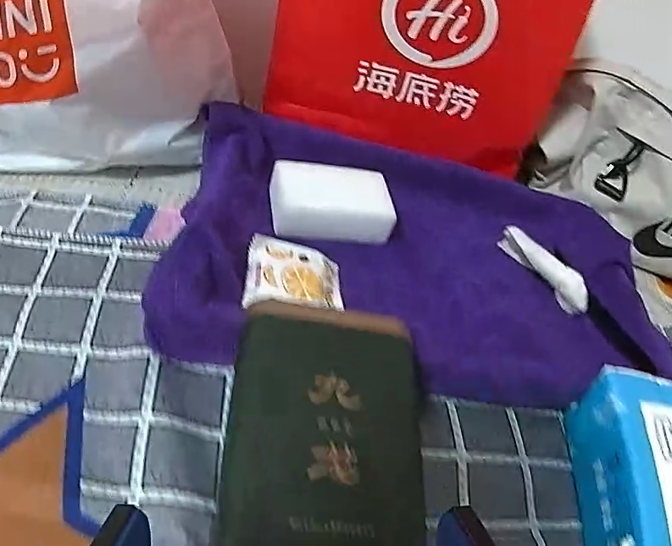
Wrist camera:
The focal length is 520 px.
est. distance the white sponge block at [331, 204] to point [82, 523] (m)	0.243
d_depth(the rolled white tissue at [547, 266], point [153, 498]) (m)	0.172
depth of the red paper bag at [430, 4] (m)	0.340
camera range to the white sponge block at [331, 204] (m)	0.344
